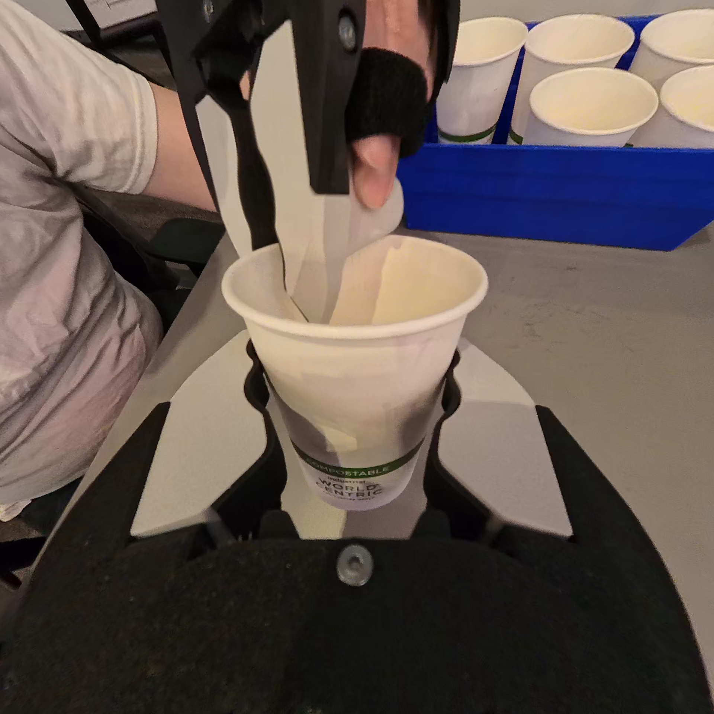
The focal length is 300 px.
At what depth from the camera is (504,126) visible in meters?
0.389

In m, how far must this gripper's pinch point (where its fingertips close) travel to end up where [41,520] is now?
0.535

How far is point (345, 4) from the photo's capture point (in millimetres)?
72

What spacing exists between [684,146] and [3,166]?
1.819 ft

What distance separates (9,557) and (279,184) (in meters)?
0.682

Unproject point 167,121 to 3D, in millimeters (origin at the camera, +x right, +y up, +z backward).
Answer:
(-190, 237, -301)

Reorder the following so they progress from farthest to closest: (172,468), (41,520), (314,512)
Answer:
1. (41,520)
2. (314,512)
3. (172,468)

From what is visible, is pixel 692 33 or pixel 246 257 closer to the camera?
pixel 246 257

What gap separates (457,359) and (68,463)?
47.4 cm

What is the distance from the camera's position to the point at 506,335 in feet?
0.923

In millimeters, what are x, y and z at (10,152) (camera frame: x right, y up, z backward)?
(-302, 178, -261)

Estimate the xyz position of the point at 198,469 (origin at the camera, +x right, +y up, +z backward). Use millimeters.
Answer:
(-35, -25, -67)

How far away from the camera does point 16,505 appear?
1.299ft

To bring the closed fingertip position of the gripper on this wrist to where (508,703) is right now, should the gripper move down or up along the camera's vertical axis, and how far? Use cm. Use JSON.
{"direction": "down", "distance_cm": 5.2}

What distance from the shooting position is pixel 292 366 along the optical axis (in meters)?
0.087

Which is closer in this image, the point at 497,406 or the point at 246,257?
the point at 497,406

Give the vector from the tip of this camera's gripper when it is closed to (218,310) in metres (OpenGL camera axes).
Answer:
(-0.154, 0.042, -0.189)

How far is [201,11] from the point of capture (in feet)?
0.306

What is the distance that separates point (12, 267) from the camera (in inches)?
10.99

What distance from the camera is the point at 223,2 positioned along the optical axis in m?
0.085

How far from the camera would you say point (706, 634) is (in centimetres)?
18.2

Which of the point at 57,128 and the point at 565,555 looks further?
the point at 57,128

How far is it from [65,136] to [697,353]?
0.588m

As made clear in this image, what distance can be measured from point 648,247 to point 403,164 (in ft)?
0.851

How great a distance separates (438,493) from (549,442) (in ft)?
0.103

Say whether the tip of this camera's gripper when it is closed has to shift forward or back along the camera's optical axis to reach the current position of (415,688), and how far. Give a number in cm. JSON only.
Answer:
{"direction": "back", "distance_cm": 10.5}

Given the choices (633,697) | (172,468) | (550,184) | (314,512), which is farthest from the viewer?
(550,184)
